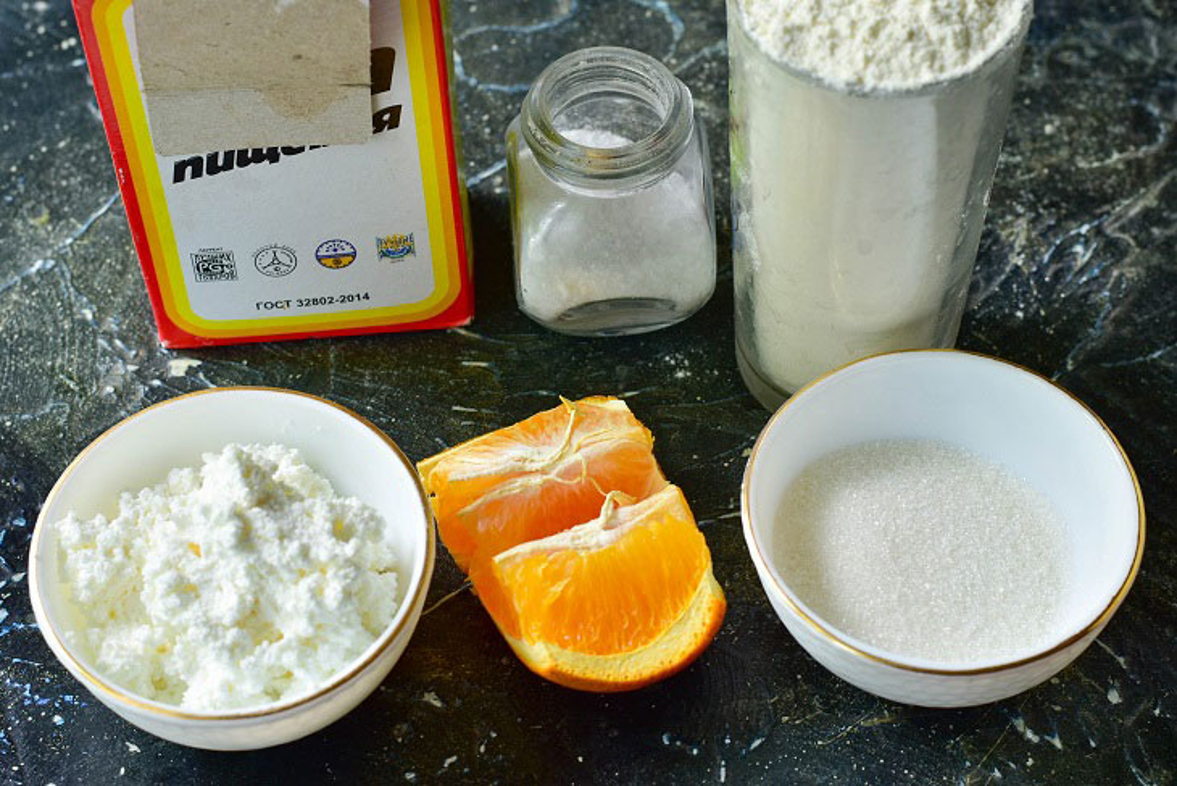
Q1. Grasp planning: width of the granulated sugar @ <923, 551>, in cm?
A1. 7 cm

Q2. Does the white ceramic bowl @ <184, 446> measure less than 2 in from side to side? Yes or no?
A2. No

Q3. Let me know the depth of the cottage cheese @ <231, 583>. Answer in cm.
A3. 51 cm

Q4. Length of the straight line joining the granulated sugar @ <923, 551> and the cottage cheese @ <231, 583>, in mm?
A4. 155 mm

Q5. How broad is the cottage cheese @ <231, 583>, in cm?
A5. 7 cm

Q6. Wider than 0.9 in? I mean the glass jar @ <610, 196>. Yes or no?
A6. Yes

